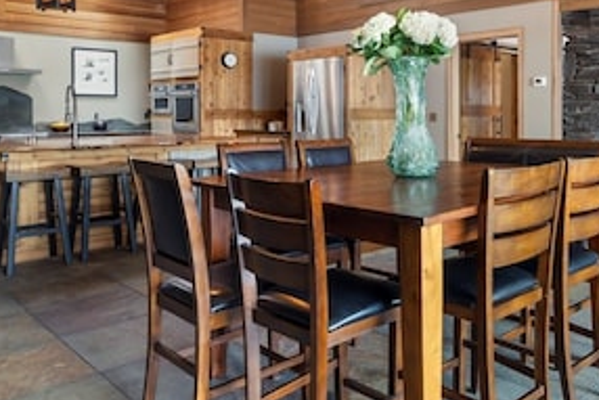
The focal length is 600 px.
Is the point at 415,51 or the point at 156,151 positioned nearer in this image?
the point at 415,51

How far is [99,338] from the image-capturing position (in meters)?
3.26

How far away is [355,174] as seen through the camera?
2.67m

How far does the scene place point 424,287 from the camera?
1653mm

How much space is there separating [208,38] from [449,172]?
18.0 feet

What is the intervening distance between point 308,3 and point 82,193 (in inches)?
164

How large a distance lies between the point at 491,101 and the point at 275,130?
2.88 m

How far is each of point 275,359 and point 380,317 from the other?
0.70 m

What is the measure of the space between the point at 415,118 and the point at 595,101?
319 centimetres

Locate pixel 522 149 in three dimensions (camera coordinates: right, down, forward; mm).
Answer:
(1138, -253, 2892)

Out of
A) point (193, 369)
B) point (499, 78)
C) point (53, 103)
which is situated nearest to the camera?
point (193, 369)

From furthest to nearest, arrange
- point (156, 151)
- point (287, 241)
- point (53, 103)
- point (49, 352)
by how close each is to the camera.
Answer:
point (53, 103), point (156, 151), point (49, 352), point (287, 241)

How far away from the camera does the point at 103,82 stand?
8.97 meters

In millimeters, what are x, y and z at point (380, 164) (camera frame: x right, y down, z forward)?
(437, -195, 3135)

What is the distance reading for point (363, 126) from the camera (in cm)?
670

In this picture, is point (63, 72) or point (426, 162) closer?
point (426, 162)

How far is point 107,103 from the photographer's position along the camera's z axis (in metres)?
9.05

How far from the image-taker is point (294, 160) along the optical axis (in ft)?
9.96

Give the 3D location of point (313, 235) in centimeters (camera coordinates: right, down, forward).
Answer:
(5, 9, 164)

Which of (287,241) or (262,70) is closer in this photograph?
(287,241)

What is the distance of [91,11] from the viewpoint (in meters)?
8.68

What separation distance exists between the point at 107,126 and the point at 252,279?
758 centimetres

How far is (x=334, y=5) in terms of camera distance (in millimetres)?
7321
